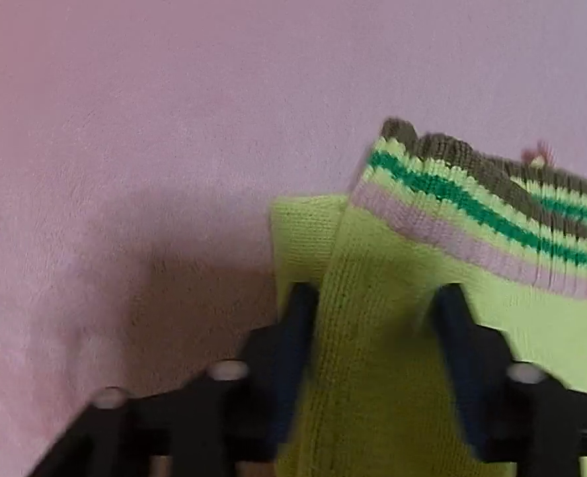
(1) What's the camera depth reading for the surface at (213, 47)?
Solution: The surface at (213, 47) has a depth from the camera of 14.4 cm.
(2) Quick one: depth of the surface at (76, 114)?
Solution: The distance between the lens and the surface at (76, 114) is 13.7 cm.
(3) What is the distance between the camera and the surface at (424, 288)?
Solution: The distance from the camera to the surface at (424, 288) is 12.4 cm.
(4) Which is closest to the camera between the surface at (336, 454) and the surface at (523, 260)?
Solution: For the surface at (336, 454) versus the surface at (523, 260), closer to the camera is the surface at (336, 454).
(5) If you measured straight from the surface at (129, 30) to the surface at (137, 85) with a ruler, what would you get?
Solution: Straight-line distance, the surface at (129, 30) to the surface at (137, 85): 2.7 cm.
